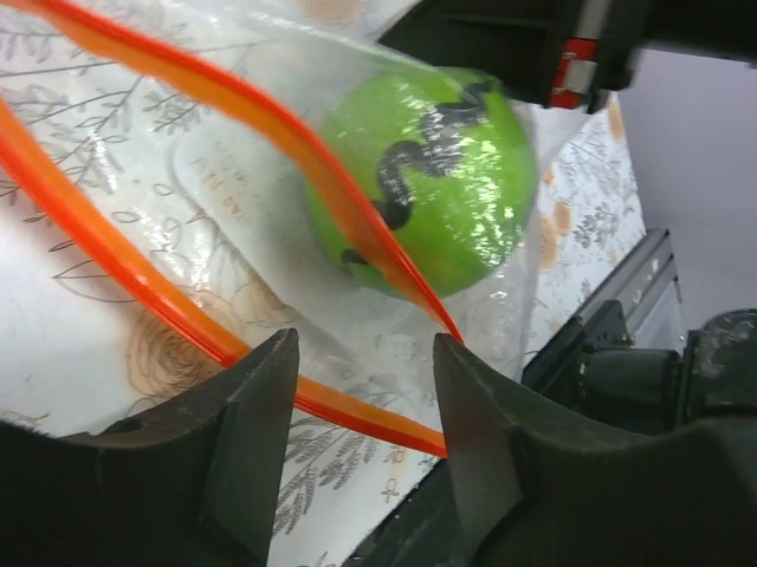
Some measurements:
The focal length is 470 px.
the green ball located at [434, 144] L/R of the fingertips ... right
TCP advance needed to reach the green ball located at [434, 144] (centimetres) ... 4.5
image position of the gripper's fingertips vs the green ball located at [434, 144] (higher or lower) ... lower
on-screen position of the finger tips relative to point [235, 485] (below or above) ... above
